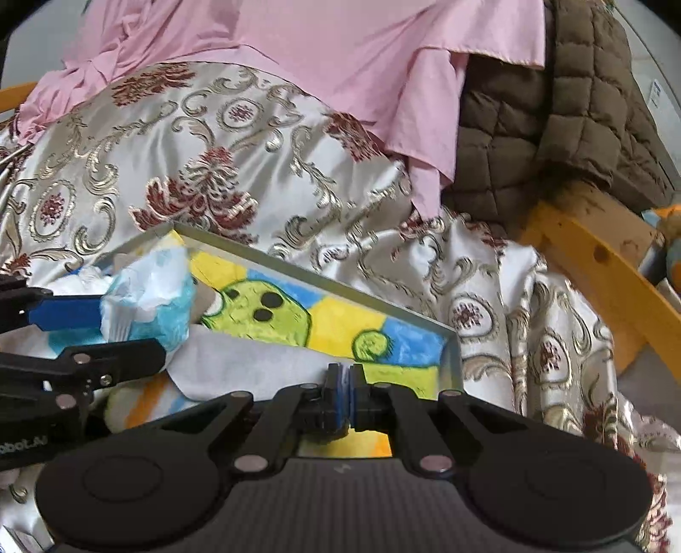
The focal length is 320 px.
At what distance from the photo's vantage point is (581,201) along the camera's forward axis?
0.40m

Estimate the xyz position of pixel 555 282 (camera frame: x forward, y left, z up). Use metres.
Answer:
(0.315, -0.249, 0.016)

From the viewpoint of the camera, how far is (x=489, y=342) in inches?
11.10

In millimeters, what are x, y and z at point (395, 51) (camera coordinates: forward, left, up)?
(615, -126, 618)

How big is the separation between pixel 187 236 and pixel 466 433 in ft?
1.18

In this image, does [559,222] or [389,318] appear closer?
[389,318]

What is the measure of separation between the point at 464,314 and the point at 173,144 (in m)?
0.42

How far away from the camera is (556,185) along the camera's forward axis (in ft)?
1.45

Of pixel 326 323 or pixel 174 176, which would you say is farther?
pixel 174 176

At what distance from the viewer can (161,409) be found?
0.488 feet

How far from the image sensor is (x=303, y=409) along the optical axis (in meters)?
0.09

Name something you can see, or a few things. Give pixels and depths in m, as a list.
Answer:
- puffy quilted brown jacket (549, 123): 0.380 m
- matt pink cotton sheet (341, 47): 0.615 m
- shallow grey metal tray (451, 340): 0.305 m

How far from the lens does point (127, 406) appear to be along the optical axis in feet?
0.47

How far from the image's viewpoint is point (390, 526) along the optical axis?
4.0 cm

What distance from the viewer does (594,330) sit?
10.68 inches

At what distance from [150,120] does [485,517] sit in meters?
0.49

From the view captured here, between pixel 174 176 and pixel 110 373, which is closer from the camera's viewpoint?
pixel 110 373

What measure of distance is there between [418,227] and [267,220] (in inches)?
9.76
